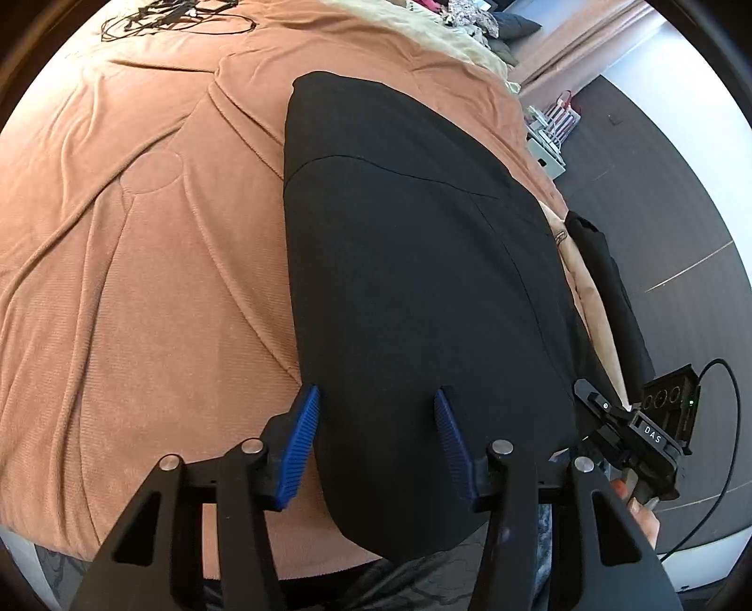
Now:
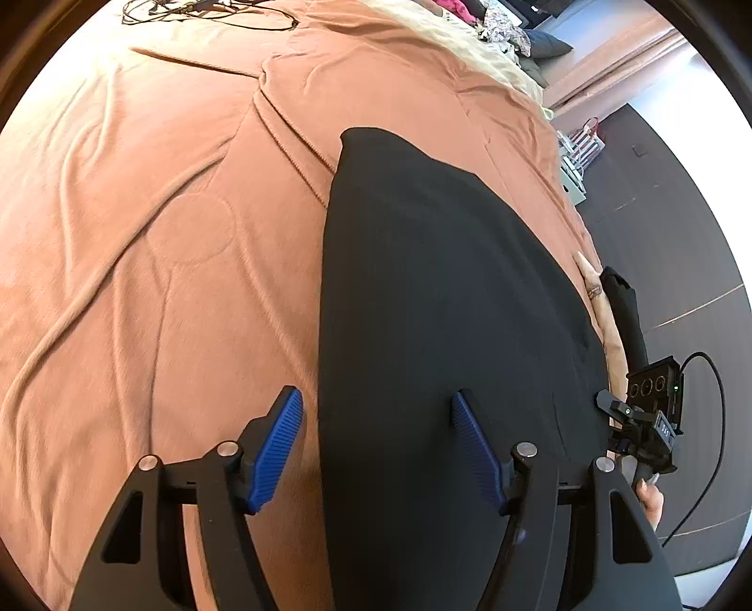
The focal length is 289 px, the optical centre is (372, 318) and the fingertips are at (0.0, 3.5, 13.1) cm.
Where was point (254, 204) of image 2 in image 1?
[198, 154]
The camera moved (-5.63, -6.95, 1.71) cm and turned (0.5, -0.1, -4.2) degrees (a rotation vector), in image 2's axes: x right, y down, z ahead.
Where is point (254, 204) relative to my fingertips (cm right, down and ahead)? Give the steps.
Same point in image 1: (198, 154)
Lens distortion: too large to triangulate
Depth by eye ≈ 15.5 cm
Right of the camera ≈ -7.2 cm
Down from the camera ≈ -6.9 cm
Offset = (right, down, depth) − fingertips = (-7.2, -6.9, 15.5) − (0.0, 3.5, 13.1) = (-7.2, -10.4, 2.4) cm
Between the fingers? no
